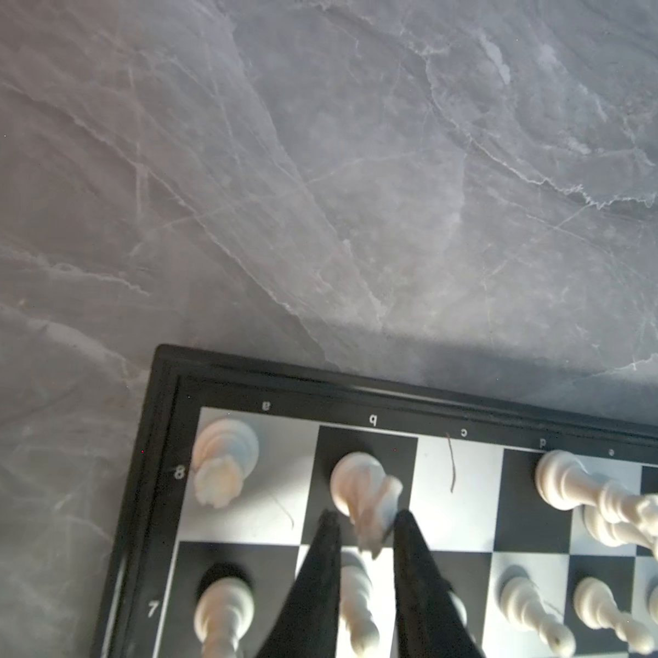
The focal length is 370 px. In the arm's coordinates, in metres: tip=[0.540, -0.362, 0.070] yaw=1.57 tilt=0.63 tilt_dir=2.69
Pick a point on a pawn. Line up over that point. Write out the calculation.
Pawn: pixel (356, 598)
Spot straight below the gripper: (365, 535)
Gap right in the picture ≈ 0.003 m
Gap up in the picture ≈ -0.025 m
Picture right, in the arm's axes = (cos(yaw), sin(yaw)) = (cos(1.57), sin(1.57)) = (0.001, 1.000)
Picture up, in the arm's axes = (-sin(yaw), cos(yaw)) = (-1.000, 0.001)
Move = gap right × picture right + gap up × picture up = 0.003 × (0.001, 1.000) + (-0.025) × (-1.000, 0.001) = (0.025, 0.003) m
New position = tip + move = (0.540, -0.362) + (0.025, 0.003) = (0.565, -0.359) m
Length of the move = √(0.025² + 0.003²) = 0.025 m
Lined up to begin with (within 0.02 m)? 0.025 ≥ 0.02, so no
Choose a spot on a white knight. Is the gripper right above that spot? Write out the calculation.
White knight: pixel (364, 489)
Spot straight below the gripper: (365, 535)
Gap right in the picture ≈ 0.002 m
Gap up in the picture ≈ 0.007 m
Picture right, in the arm's axes = (cos(yaw), sin(yaw)) = (cos(1.57), sin(1.57)) = (0.001, 1.000)
Picture up, in the arm's axes = (-sin(yaw), cos(yaw)) = (-1.000, 0.001)
Move = gap right × picture right + gap up × picture up = 0.002 × (0.001, 1.000) + 0.007 × (-1.000, 0.001) = (-0.007, 0.002) m
New position = tip + move = (0.540, -0.362) + (-0.007, 0.002) = (0.533, -0.360) m
Length of the move = √((-0.007)² + 0.002²) = 0.007 m
Lined up (within 0.02 m)? 0.007 < 0.02, so yes
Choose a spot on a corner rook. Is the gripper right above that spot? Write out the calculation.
Corner rook: pixel (223, 461)
Spot straight below the gripper: (365, 535)
Gap right in the picture ≈ -0.034 m
Gap up in the picture ≈ 0.020 m
Picture right, in the arm's axes = (cos(yaw), sin(yaw)) = (cos(1.57), sin(1.57)) = (0.001, 1.000)
Picture up, in the arm's axes = (-sin(yaw), cos(yaw)) = (-1.000, 0.001)
Move = gap right × picture right + gap up × picture up = -0.034 × (0.001, 1.000) + 0.020 × (-1.000, 0.001) = (-0.020, -0.034) m
New position = tip + move = (0.540, -0.362) + (-0.020, -0.034) = (0.520, -0.396) m
Length of the move = √((-0.020)² + (-0.034)²) = 0.039 m
Lined up (within 0.02 m)? 0.039 ≥ 0.02, so no
